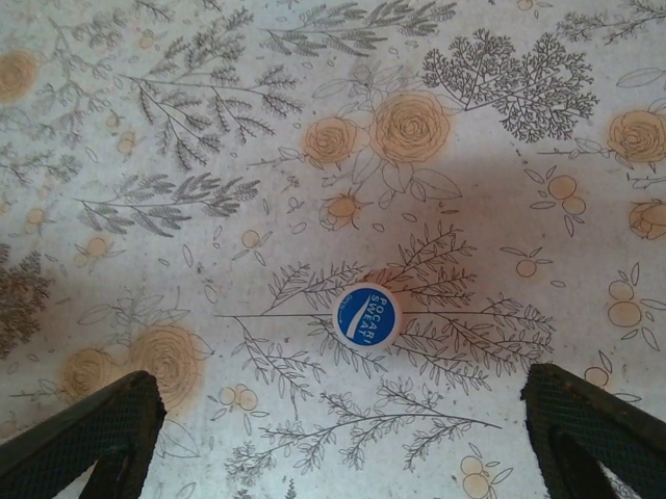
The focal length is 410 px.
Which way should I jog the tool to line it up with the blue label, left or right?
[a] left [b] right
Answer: [b]
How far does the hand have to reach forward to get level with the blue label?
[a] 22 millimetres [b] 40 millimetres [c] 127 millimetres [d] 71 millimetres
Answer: [d]
